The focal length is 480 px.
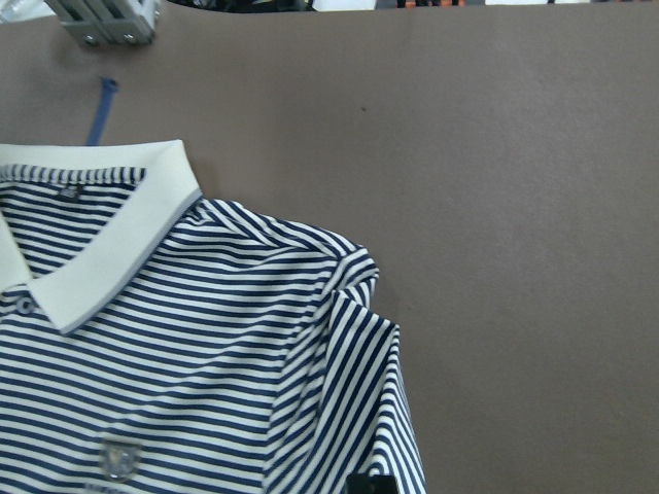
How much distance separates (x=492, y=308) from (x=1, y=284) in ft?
0.979

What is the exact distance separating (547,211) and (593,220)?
0.024 meters

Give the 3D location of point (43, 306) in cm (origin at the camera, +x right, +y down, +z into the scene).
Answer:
(-17.3, 3.7, 28.6)

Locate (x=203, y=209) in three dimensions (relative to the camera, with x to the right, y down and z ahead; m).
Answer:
(-0.080, -0.023, 0.300)

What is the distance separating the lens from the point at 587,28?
0.999ft

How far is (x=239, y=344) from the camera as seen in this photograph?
0.853 ft

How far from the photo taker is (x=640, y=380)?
23.2cm

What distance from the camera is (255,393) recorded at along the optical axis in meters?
0.252

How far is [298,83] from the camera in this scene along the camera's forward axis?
34.0cm

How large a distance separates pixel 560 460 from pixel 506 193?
0.143 m

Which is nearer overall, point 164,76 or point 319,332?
point 319,332

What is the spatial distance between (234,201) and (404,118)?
0.125m

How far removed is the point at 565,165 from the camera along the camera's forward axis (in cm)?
27.7

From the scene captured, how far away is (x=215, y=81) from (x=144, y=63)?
0.070 metres

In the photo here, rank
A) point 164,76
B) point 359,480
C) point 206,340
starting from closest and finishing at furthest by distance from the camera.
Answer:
point 359,480 → point 206,340 → point 164,76

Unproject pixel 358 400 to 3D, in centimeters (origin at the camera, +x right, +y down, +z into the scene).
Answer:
(1.2, 6.9, 21.1)

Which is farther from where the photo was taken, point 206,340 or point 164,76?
point 164,76

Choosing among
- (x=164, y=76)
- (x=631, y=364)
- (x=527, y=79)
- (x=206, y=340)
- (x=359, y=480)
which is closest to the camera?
(x=359, y=480)

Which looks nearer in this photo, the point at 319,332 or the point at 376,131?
the point at 319,332

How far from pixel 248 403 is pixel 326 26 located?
0.882 feet

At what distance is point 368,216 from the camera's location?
29.4cm

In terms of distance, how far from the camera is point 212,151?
0.336 m

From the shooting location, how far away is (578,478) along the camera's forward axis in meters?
0.224
